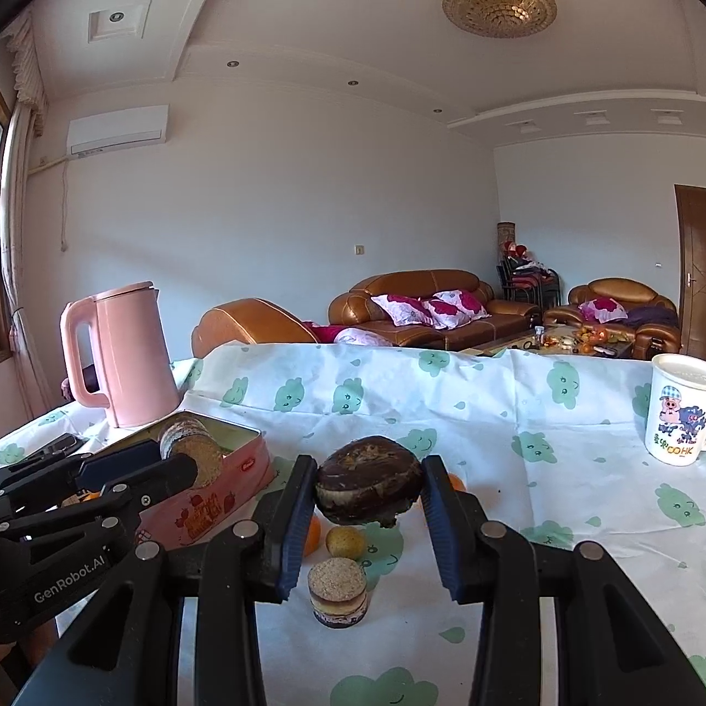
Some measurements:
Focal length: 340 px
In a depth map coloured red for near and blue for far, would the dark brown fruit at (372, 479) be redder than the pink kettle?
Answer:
yes
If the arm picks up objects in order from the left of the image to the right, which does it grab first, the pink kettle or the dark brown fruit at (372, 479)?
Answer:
the pink kettle
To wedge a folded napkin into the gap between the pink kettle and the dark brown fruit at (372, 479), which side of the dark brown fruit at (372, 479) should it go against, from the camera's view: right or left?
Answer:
left
